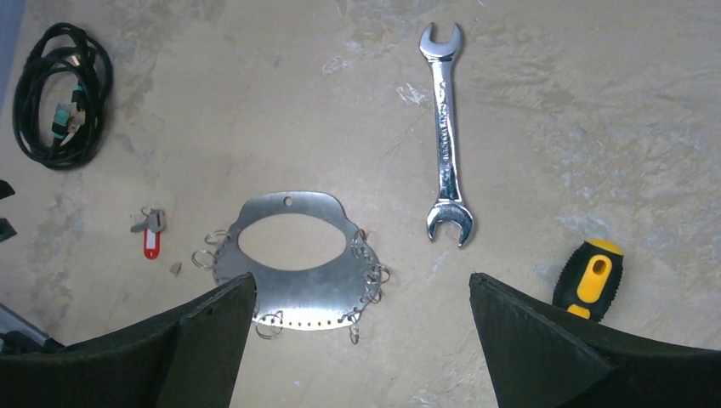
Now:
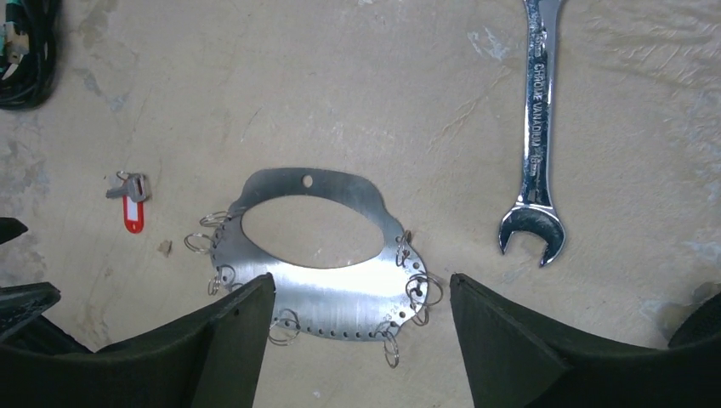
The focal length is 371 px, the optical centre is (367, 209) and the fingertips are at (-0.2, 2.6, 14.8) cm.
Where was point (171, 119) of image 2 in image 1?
[186, 166]
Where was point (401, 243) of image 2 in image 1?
[358, 242]
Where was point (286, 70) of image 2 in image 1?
[273, 122]
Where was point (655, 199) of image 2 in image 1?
[531, 188]
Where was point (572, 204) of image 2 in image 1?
[477, 198]
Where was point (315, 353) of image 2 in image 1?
[295, 344]
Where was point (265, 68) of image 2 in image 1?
[258, 122]
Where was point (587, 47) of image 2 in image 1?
[473, 90]
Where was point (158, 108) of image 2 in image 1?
[177, 158]
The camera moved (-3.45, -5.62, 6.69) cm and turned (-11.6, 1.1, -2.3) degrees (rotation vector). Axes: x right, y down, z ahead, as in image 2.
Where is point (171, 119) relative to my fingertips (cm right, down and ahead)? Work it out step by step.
Match in image 1: (186, 166)
Lens distortion: small
With the camera's turn undone = (186, 166) rotated by (11.6, -1.1, 2.3) degrees = (172, 78)
Disparity in y = 78 - 119 = -41 px
Pixels from centre = 78 - 209 = -131 px
Depth = (focal length · move down - pixels from centre · move ahead) / disparity = (371 · (-5.62) - (-131) · 6.69) / (-41) = (-2085.02 - (-876.39)) / (-41) = -1208.63 / (-41) = 29.5 cm
Right of the camera ≈ -15.8 cm
Down from the camera ≈ -7.2 cm
From the fingertips = (right, down, depth) - fingertips = (-15.8, -7.2, 29.5) - (-0.2, 2.6, 14.8) = (-15.6, -9.8, 14.7) cm
Between the fingers? no
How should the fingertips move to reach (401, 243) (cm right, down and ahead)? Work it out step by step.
Match in image 1: (358, 242)
Lens distortion: small
With the camera's turn undone = (358, 242) rotated by (11.6, -1.1, 2.3) degrees = (351, 166)
Disparity in y = 166 - 243 = -77 px
Pixels from centre = 166 - 209 = -43 px
Depth = (focal length · move down - pixels from centre · move ahead) / disparity = (371 · (-5.62) - (-43) · 6.69) / (-77) = (-2085.02 - (-287.67)) / (-77) = -1797.35 / (-77) = 23.3 cm
Right of the camera = (x - centre x) · depth / focal length = (401 - 367) · 23.3 / 371 = 2.1 cm
Down from the camera = (y - centre y) · depth / focal length = (243 - 209) · 23.3 / 371 = 2.1 cm
From the fingertips = (right, down, depth) - fingertips = (2.1, 2.1, 23.3) - (-0.2, 2.6, 14.8) = (2.3, -0.5, 8.5) cm
Between the fingers? no
